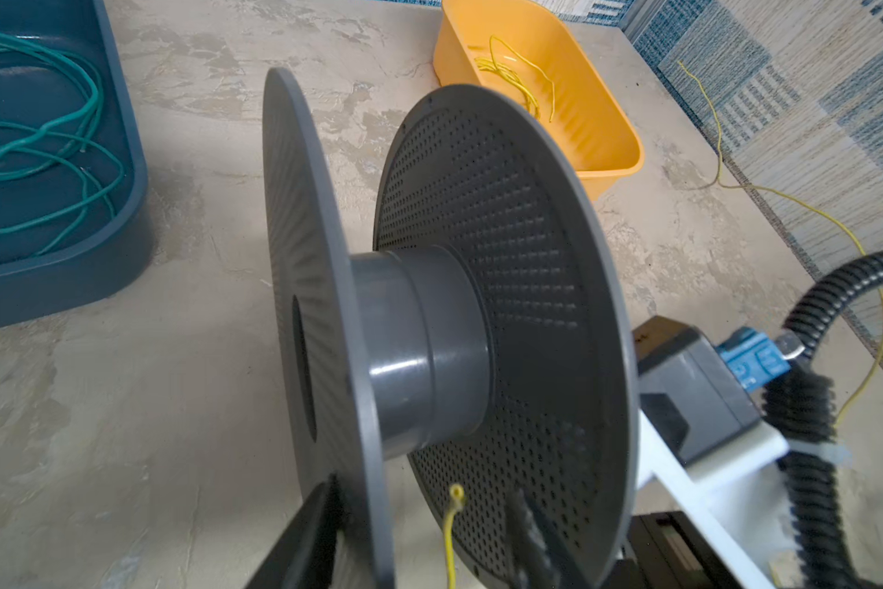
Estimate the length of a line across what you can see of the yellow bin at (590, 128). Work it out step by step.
Physical span: about 24.2 cm
Edge pixels: (442, 6), (642, 161)
Apparent span = sqrt((642 - 442)^2 + (161 - 6)^2) = 253 px
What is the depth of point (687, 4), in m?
0.629
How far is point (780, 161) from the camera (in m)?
0.561
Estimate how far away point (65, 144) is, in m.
0.264
